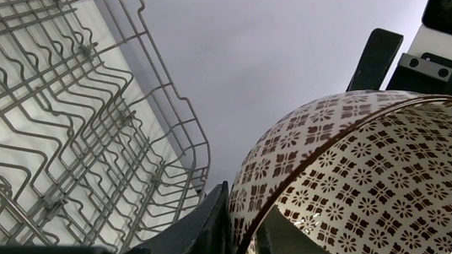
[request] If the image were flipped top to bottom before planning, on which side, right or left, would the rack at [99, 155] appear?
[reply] left
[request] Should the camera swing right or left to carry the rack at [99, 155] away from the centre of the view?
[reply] right
